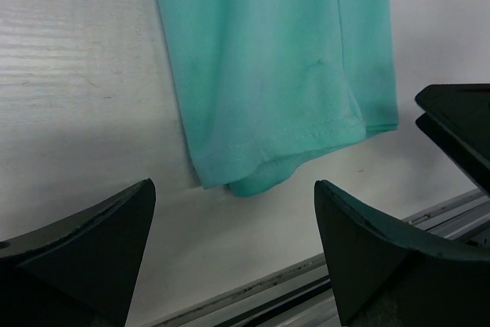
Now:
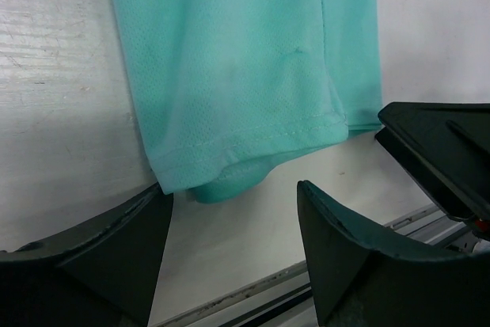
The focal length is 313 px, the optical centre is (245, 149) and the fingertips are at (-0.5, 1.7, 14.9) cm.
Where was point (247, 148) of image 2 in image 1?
[277, 148]
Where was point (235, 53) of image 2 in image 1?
[265, 67]
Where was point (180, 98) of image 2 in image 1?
[220, 107]
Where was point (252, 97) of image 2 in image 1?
[281, 104]
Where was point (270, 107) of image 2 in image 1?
[296, 112]
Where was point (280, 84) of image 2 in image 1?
[304, 92]
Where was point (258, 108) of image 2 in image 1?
[285, 114]
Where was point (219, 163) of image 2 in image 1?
[254, 161]
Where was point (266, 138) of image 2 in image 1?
[293, 140]
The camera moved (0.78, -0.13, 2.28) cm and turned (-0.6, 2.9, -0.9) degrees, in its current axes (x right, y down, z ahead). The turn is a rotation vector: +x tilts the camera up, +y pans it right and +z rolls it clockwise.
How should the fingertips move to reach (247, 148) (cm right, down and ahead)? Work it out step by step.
Same point in image 1: (277, 148)
Lens distortion: small
Without the rotation = (277, 148) rotated by (0.6, -2.9, 0.9) degrees = (261, 145)
Disparity in x = 261 − 247 = 14 px
Pixels from centre = 261 − 245 = 16 px
Depth = (focal length × move right − pixels from centre × move ahead) ÷ disparity = (313 × 0.78 − 16 × 2.28) ÷ 14 = (244.14 − 36.48) ÷ 14 = 207.66 ÷ 14 = 14.8 cm
Right of the camera = (x − centre x) × depth ÷ focal length = (247 − 245) × 14.8 ÷ 313 = 0.1 cm
Down from the camera = (y − centre y) × depth ÷ focal length = (148 − 149) × 14.8 ÷ 313 = 0.0 cm
From the fingertips = (right, down, depth) − fingertips = (0.1, 0.0, 14.8) − (-0.5, 1.7, 14.9) = (0.6, -1.7, -0.1) cm
Is that point where the fingertips would close? maybe
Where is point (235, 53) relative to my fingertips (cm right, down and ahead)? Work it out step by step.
Same point in image 1: (265, 67)
Lens distortion: small
Without the rotation = (265, 67) rotated by (0.6, -2.9, 0.9) degrees = (250, 64)
Disparity in x = 250 − 235 = 15 px
Pixels from centre = 250 − 245 = 5 px
Depth = (focal length × move right − pixels from centre × move ahead) ÷ disparity = (313 × 0.78 − 5 × 2.28) ÷ 15 = (244.14 − 11.4) ÷ 15 = 232.74 ÷ 15 = 15.5 cm
Right of the camera = (x − centre x) × depth ÷ focal length = (235 − 245) × 15.5 ÷ 313 = -0.5 cm
Down from the camera = (y − centre y) × depth ÷ focal length = (53 − 149) × 15.5 ÷ 313 = -4.8 cm
From the fingertips = (right, down, depth) − fingertips = (-0.5, -4.8, 15.5) − (-0.5, 1.7, 14.9) = (0.0, -6.5, 0.6) cm
Is that point where the fingertips would close? no
